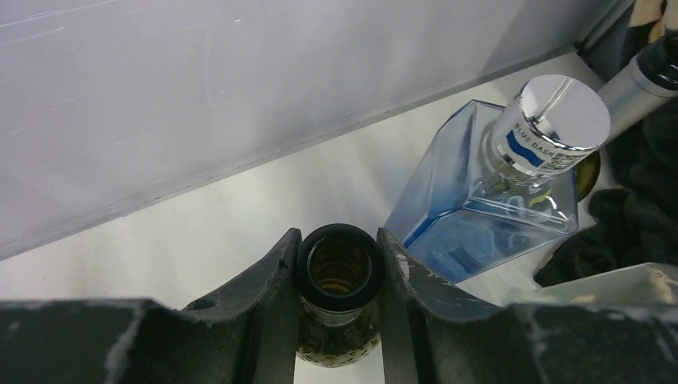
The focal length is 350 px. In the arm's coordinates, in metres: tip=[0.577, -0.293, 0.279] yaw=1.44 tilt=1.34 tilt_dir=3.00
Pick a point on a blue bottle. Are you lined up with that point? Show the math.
Blue bottle: at (486, 206)
Spot straight below the gripper: (326, 314)
Gap right in the picture ~ 0.062 m
Gap up in the picture ~ 0.011 m
Picture right, in the arm's axes = (cos(yaw), sin(yaw)) = (cos(1.44), sin(1.44)) = (0.130, 0.991)
Picture up, in the arm's axes = (-sin(yaw), cos(yaw)) = (-0.991, 0.130)
Move = gap right * picture right + gap up * picture up = 0.062 * (0.130, 0.991) + 0.011 * (-0.991, 0.130) = (-0.003, 0.063) m
New position = tip + move = (0.577, -0.293) + (-0.003, 0.063) = (0.574, -0.230) m
Distance to move = sqrt((-0.003)**2 + 0.063**2) = 0.063 m
Lined up (within 0.02 m)? 0.063 >= 0.02, so no
